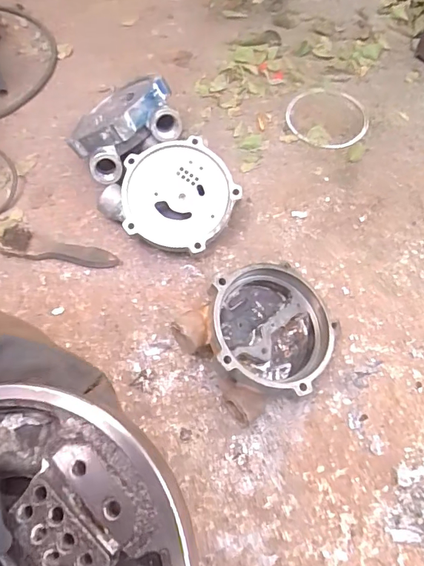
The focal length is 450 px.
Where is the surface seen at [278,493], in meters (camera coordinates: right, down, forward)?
(0.080, 0.255, 0.540)

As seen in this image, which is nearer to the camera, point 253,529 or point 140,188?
point 253,529

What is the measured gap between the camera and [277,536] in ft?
1.71

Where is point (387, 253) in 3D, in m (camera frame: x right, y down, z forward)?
(0.271, -0.045, 0.689)

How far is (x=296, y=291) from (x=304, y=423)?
0.17 meters

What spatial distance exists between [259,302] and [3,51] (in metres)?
0.76

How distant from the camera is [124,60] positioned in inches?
35.24

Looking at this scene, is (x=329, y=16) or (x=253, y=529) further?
(x=329, y=16)

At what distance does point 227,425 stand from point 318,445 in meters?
0.12

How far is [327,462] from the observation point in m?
0.56

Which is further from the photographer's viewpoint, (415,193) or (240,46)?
(240,46)

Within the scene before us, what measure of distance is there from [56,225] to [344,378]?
1.646 ft

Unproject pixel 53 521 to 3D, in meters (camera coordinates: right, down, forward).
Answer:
(-0.059, 0.089, 0.166)

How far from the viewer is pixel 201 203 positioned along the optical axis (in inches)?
26.22

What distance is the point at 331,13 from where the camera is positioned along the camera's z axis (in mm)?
942

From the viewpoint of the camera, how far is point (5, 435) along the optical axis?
18.7 cm

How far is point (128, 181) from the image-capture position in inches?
26.20

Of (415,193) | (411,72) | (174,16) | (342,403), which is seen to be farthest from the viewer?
(174,16)

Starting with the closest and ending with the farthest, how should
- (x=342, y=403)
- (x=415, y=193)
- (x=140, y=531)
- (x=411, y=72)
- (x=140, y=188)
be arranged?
(x=140, y=531) < (x=342, y=403) < (x=140, y=188) < (x=415, y=193) < (x=411, y=72)

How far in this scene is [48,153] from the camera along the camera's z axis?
786 mm

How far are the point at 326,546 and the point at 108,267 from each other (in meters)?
0.47

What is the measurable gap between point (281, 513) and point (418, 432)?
203 millimetres

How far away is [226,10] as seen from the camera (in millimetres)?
963
